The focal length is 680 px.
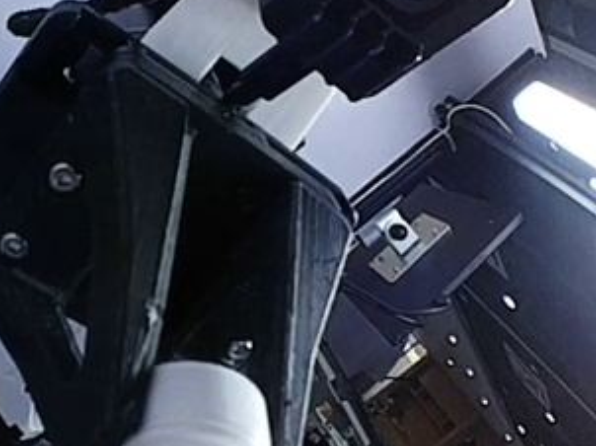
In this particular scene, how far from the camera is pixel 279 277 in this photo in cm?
14.6

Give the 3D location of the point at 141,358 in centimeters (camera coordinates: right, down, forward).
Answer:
(-2.5, 2.2, 10.5)

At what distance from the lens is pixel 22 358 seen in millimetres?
122

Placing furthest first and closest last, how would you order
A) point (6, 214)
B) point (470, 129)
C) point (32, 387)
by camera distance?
point (470, 129), point (6, 214), point (32, 387)

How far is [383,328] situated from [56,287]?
723mm

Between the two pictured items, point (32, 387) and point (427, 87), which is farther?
point (427, 87)

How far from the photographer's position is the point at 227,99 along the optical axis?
0.170m

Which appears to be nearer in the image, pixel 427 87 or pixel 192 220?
pixel 192 220

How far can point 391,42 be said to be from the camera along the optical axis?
0.145 m

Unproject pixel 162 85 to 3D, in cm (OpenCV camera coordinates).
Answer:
(-2.9, -3.1, 14.6)

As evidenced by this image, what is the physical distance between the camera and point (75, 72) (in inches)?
6.00

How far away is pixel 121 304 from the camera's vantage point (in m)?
0.108

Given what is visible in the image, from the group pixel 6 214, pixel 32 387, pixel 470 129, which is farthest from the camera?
pixel 470 129

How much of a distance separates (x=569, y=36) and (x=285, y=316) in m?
3.105

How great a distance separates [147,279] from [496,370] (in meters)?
5.917

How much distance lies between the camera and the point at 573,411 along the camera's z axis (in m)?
4.970

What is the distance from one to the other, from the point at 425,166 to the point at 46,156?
2.702ft

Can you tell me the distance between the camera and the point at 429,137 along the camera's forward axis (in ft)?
3.040

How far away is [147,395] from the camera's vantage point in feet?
0.338

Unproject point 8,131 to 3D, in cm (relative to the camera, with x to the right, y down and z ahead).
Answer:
(-7.1, -2.3, 15.7)

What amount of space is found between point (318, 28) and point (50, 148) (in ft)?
0.213

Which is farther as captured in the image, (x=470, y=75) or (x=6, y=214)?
(x=470, y=75)

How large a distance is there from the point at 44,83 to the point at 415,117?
31.12 inches
